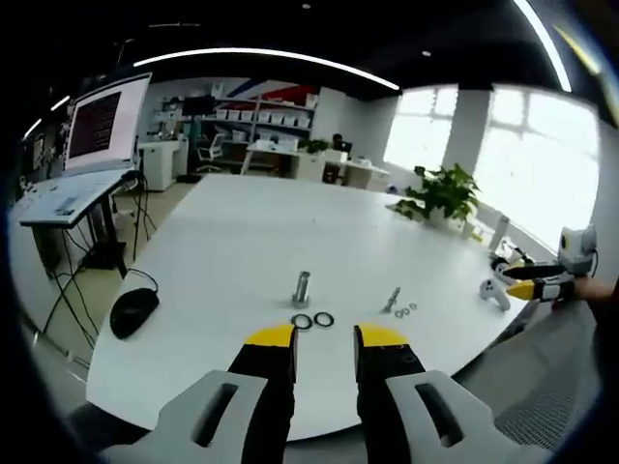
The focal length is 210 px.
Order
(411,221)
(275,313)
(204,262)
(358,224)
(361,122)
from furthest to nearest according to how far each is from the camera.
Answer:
(361,122)
(411,221)
(358,224)
(204,262)
(275,313)

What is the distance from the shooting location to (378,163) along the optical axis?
14.181ft

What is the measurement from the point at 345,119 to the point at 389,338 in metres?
6.045

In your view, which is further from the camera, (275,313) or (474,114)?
(474,114)

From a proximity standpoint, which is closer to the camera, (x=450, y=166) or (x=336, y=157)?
(x=450, y=166)

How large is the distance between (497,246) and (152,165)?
4086 millimetres

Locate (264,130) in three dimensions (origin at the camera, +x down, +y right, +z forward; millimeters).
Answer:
(-2758, -1500, 4695)

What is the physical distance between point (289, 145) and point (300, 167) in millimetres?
516

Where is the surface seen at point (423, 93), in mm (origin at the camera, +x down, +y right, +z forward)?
(-2711, 1927, 2843)

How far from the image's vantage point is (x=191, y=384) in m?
0.165

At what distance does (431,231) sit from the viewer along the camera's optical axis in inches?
35.59

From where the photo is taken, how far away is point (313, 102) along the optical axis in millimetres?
4656

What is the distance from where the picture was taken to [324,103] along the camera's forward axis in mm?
4766

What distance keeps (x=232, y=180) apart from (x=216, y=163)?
14.273 ft

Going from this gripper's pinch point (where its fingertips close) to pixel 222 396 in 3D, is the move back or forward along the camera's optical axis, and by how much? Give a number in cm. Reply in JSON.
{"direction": "back", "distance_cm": 7.7}

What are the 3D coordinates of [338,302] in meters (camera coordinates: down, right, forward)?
(0.126, 0.030, 0.373)

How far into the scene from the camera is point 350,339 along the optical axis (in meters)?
0.297

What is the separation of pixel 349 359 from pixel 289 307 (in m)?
0.134

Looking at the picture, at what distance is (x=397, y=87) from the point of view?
3.552 metres

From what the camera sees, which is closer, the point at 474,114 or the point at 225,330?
the point at 225,330

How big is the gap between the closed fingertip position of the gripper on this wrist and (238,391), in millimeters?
79

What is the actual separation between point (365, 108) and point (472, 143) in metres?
3.888

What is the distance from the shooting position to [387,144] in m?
4.022

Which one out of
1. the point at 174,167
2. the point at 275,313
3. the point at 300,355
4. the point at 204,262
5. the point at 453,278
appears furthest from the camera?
the point at 174,167

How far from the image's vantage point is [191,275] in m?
0.338

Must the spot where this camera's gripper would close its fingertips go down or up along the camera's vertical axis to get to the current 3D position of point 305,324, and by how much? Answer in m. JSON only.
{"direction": "down", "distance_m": 0.093}

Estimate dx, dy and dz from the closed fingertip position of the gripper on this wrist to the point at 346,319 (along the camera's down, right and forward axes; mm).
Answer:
(97, 46, 213)
